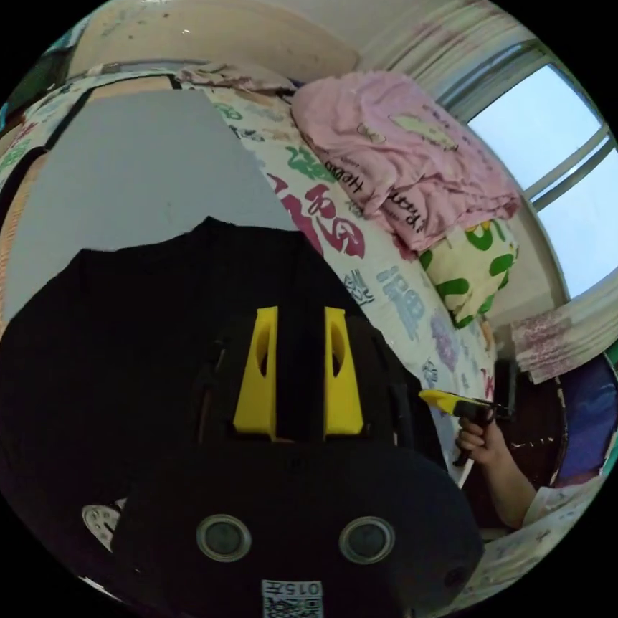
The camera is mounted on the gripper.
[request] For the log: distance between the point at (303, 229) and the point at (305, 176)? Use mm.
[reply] roughly 212 mm
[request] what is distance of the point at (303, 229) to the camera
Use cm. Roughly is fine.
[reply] roughly 35 cm
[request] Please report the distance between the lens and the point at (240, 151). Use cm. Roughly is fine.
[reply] roughly 36 cm
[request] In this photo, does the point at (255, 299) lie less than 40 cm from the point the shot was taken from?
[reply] yes
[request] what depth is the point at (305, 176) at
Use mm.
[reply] roughly 446 mm
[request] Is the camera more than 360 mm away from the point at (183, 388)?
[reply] no
